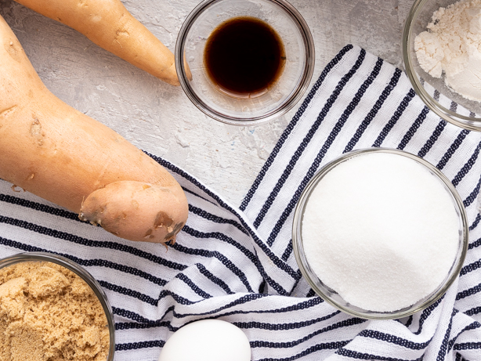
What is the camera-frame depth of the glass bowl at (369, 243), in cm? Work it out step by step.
Edge pixels: (292, 232), (467, 232)
Real size across the line of sight: about 9.6 cm
Apparent size = 467 - 292 = 175 px
Focal length: about 1380 px
Distance from the camera = focal length * real size / apparent size = 1380 * 9.6 / 175 = 75.7 cm
